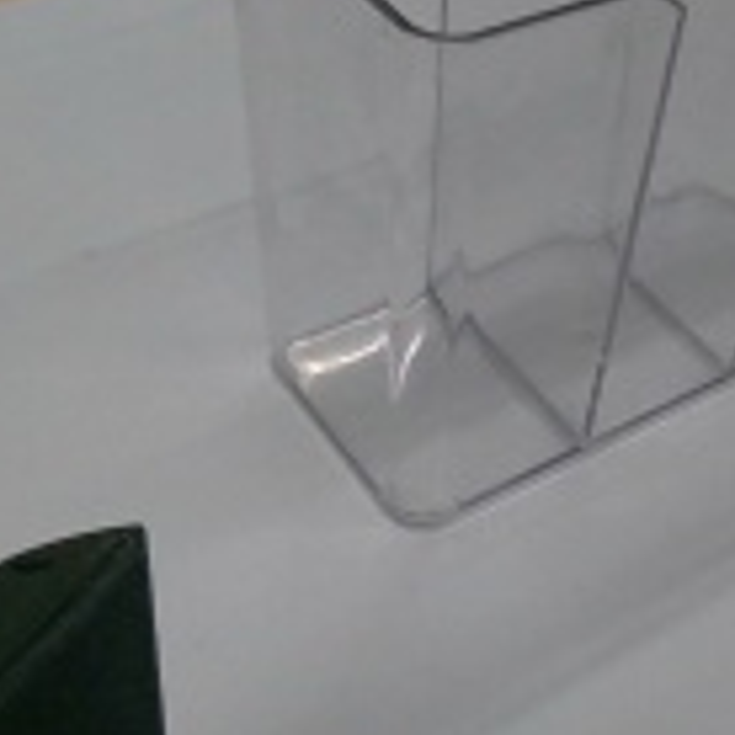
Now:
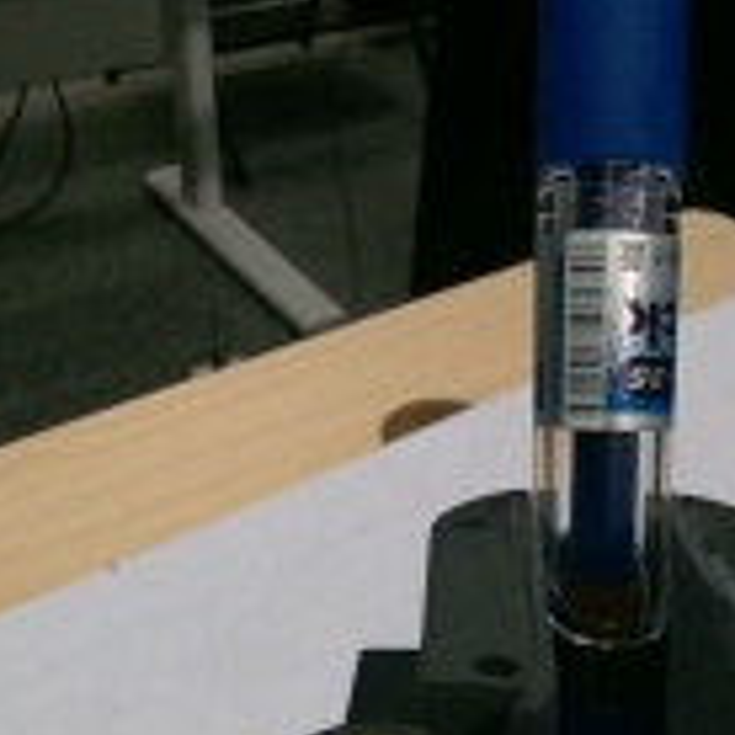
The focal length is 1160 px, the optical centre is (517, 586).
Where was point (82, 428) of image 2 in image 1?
out of view
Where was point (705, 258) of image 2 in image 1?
out of view
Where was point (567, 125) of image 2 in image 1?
moved
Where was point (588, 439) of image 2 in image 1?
moved
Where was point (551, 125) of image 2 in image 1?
moved
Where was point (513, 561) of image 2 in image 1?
on the gripper
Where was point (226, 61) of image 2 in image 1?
out of view
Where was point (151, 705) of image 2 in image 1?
[222, 64]
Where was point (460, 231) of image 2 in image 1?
out of view
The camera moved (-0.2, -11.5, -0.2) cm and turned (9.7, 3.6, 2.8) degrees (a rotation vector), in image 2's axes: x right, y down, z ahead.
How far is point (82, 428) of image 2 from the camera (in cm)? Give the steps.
Match in image 1: out of view, so can't triangulate
Depth ≈ 43.6 cm
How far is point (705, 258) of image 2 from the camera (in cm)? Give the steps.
Match in image 1: out of view, so can't triangulate
Depth ≈ 57.6 cm
